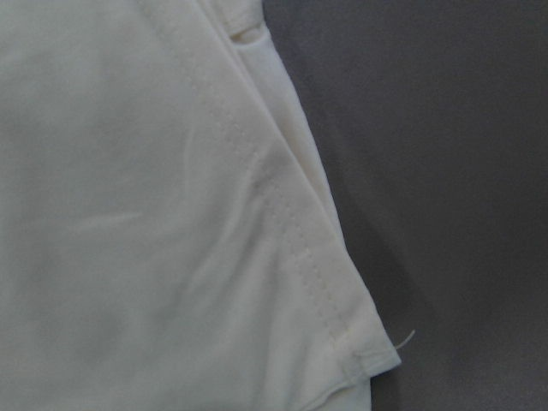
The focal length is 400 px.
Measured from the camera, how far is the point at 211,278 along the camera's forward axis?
142mm

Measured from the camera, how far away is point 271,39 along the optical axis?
0.147m

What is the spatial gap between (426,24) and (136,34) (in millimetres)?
111

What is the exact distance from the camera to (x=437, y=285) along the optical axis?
152mm

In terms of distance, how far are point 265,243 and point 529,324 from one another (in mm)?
108

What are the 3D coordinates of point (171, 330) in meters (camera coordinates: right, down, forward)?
(-0.037, 0.045, 0.141)

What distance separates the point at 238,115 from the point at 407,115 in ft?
0.214

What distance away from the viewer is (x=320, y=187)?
0.146 metres

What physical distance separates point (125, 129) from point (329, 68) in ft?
0.260

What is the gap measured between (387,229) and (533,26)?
10.1 cm

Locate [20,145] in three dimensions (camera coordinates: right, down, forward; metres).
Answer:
(-0.090, -0.021, 0.139)

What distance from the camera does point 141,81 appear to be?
0.143 meters

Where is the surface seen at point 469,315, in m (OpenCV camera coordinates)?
(0.075, 0.043, 0.153)

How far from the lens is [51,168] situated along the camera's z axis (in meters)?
0.140

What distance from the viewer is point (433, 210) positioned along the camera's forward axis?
0.153 m

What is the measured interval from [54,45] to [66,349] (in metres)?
0.108

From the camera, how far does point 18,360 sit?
13.8 cm

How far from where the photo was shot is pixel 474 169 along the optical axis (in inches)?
6.06
